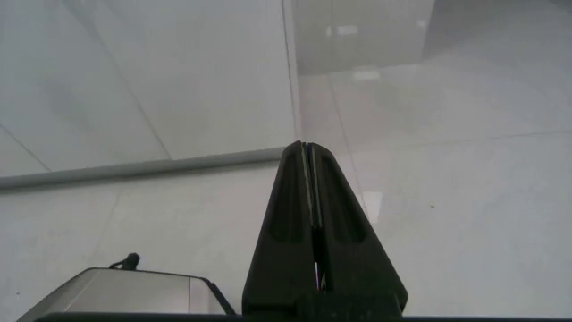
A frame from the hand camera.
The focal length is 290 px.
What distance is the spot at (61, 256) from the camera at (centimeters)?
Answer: ~80.8 cm
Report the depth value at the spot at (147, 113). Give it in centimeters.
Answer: ~74.8 cm
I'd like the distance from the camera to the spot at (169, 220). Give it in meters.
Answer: ~0.847 m
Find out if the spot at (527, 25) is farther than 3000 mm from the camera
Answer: no
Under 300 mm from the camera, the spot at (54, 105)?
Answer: no
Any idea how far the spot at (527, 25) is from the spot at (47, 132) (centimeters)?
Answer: ~198.7 cm
